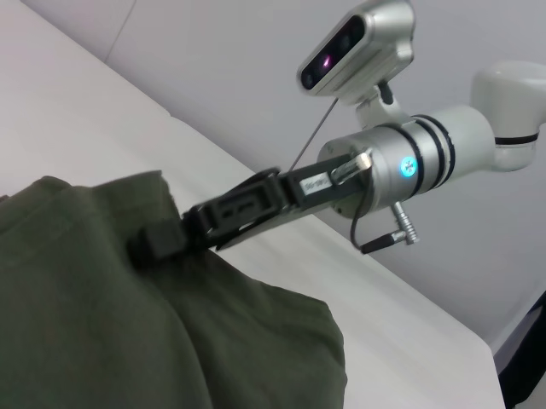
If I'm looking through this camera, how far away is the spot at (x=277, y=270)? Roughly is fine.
~52cm
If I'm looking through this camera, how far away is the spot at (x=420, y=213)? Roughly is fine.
~80cm
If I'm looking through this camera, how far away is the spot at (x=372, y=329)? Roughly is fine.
~53cm
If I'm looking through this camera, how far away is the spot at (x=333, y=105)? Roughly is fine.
~83cm
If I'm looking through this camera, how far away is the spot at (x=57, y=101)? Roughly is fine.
~58cm
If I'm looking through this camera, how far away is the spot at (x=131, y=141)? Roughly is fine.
~61cm
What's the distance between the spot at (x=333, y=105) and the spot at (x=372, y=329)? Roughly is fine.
~41cm
